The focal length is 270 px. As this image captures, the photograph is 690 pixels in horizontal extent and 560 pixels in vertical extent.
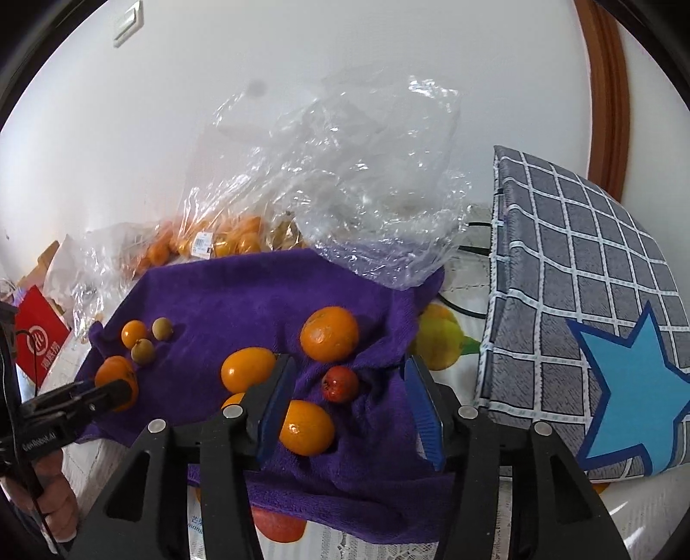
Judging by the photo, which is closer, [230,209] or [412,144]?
[412,144]

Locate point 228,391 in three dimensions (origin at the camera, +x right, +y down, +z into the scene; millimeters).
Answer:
(-93, 75, 178)

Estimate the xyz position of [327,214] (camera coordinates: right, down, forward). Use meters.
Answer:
(-0.023, -0.079, 0.253)

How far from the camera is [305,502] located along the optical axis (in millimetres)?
92

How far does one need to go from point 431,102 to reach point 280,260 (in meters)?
0.192

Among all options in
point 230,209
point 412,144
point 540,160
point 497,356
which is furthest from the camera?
point 230,209

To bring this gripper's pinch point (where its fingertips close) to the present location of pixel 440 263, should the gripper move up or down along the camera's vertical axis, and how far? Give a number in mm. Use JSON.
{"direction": "up", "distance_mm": 58}

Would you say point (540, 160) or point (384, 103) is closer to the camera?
point (384, 103)

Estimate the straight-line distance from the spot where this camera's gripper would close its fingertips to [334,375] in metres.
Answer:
0.033

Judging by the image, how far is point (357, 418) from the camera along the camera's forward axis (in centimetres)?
14.8

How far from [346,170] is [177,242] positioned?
0.999ft

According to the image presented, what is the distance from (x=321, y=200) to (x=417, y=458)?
9.43 inches

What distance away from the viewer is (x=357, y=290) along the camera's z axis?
22.2 cm

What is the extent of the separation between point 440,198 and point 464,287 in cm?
8.3

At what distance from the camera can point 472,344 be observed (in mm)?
184

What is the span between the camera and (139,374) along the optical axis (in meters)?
0.196

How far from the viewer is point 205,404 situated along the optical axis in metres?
0.171

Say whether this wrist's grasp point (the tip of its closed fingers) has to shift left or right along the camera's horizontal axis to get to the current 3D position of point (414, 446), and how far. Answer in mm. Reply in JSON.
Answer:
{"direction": "right", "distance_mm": 31}

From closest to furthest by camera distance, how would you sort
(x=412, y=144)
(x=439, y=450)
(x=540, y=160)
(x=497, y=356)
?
1. (x=439, y=450)
2. (x=497, y=356)
3. (x=412, y=144)
4. (x=540, y=160)

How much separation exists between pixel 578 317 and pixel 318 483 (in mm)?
212

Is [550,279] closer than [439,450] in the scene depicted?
No

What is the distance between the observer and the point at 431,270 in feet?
0.602

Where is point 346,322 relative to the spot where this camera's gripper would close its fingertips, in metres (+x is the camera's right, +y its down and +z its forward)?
(-0.004, -0.018, 0.046)

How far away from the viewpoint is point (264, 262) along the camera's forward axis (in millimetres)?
254

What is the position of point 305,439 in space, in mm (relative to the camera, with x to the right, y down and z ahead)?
(-24, 78, 126)

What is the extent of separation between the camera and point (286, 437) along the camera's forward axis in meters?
0.128

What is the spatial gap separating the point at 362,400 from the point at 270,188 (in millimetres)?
287
